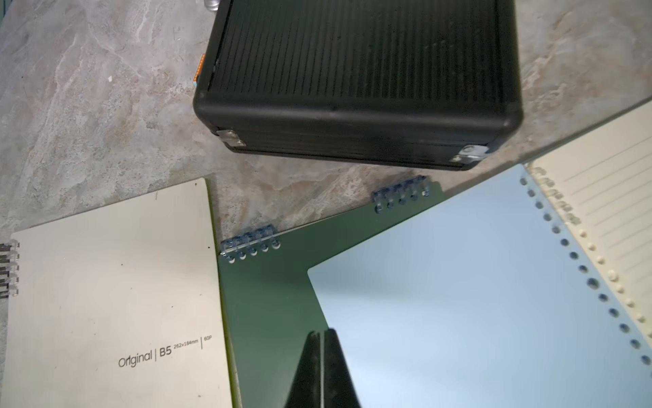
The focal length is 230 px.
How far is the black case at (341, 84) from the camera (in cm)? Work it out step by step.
Physical size: about 20.2 cm
Edge pixels: (197, 84), (519, 84)
Size in pixels = 519 - 197 = 322 px
Depth = focal length * physical size / size in pixels = 230 * 20.2 / 322 = 14.4 cm
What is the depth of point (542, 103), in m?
0.191
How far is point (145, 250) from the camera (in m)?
0.198
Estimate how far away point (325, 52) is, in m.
0.150
